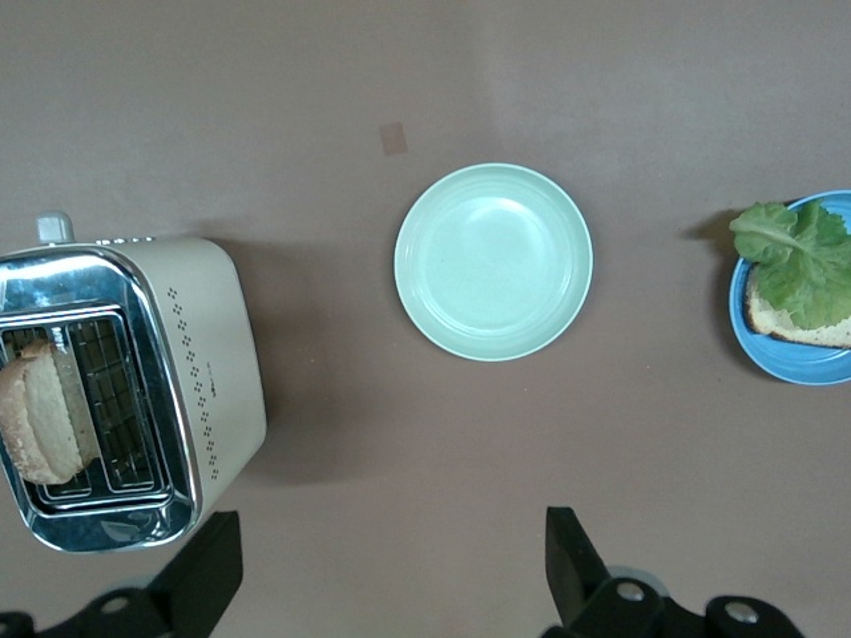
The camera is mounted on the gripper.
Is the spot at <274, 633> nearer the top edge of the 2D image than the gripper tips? No.
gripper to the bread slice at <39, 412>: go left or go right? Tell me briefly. The lateral correction needed for the bread slice at <39, 412> is to the left.
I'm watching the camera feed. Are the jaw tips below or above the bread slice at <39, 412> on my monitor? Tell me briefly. In the image, the jaw tips are below the bread slice at <39, 412>.
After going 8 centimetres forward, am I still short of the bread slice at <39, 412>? Yes.
